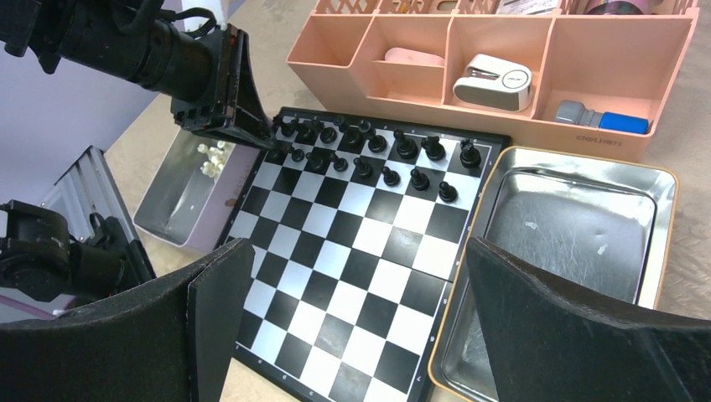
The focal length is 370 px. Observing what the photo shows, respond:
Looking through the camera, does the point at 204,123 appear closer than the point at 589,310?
No

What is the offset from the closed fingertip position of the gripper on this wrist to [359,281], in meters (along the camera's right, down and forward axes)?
(-0.001, 0.053, 0.183)

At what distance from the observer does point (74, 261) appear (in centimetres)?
42.5

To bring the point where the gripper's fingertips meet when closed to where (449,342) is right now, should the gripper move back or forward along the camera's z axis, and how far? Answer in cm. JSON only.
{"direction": "forward", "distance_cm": 14.1}

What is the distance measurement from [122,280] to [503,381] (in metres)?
0.502

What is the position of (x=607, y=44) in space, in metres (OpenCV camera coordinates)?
(0.183, -0.121, 0.269)

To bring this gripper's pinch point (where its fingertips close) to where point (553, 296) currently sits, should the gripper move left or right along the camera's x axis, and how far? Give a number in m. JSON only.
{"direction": "right", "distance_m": 0.046}

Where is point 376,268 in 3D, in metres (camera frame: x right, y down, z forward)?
(0.013, 0.056, 0.331)

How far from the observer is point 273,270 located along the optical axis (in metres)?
0.376

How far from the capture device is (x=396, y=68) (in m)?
0.356

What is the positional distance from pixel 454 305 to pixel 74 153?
0.700 meters

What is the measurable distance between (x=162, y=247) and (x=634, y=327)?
527 mm

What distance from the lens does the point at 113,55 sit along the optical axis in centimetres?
26.6

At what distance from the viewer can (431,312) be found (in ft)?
0.979

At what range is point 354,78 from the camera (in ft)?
1.149

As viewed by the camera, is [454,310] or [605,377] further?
[454,310]

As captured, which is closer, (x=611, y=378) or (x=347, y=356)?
(x=611, y=378)

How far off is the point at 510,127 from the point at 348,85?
0.160 metres

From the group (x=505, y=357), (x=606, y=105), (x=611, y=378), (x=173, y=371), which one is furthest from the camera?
(x=606, y=105)

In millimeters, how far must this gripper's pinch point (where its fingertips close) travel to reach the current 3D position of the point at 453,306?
177

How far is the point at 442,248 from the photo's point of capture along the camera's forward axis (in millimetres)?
314

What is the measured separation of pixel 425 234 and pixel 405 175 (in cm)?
6.5

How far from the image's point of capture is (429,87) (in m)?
0.361

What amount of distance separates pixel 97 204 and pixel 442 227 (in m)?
0.553

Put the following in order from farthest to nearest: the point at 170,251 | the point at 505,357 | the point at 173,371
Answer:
the point at 170,251
the point at 505,357
the point at 173,371

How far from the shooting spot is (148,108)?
2.047ft

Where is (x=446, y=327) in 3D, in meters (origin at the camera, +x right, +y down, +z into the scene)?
(0.067, 0.096, 0.290)
